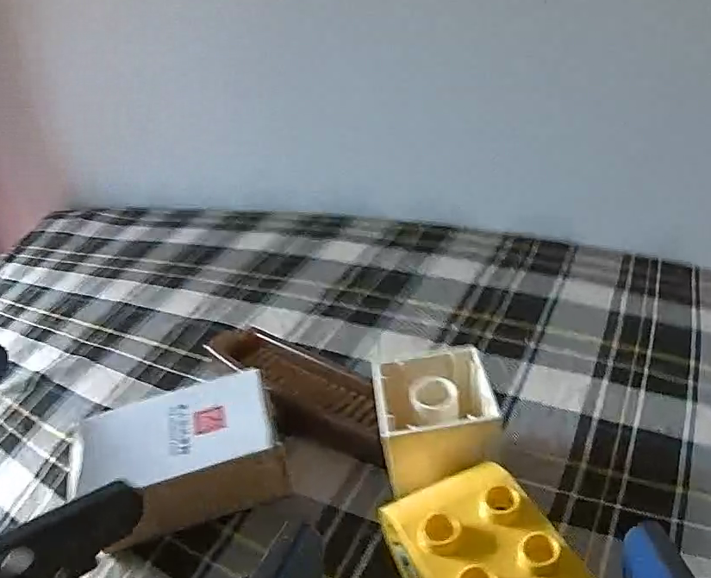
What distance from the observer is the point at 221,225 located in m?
0.34

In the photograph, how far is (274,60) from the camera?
316 millimetres

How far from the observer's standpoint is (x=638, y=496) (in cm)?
13.3

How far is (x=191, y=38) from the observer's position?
0.34 meters

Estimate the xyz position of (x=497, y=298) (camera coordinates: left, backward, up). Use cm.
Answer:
(-6.2, -22.5, -0.4)

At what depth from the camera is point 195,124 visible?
374mm

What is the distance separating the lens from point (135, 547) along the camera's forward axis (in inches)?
6.00

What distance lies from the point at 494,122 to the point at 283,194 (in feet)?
0.52

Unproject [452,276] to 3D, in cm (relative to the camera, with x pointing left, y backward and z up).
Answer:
(-4.5, -24.7, 0.6)

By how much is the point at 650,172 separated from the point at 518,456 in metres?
0.17

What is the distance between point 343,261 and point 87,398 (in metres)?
0.14

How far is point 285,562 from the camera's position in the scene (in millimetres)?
90

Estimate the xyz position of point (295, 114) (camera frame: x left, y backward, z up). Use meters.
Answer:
(0.042, -0.330, 0.113)

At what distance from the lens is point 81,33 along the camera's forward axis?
1.270 feet

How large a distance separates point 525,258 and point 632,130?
88 mm

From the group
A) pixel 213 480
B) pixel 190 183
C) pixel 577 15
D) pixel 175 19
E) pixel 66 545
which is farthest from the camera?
pixel 190 183

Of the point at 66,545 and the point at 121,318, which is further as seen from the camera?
the point at 121,318

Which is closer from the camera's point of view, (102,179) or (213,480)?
(213,480)

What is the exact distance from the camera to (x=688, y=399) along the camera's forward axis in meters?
0.16

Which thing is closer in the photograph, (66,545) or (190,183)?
(66,545)

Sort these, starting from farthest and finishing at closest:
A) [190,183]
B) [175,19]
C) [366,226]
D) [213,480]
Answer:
[190,183], [175,19], [366,226], [213,480]

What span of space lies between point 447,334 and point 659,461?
3.90 inches

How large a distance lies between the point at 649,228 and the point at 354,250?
158 millimetres
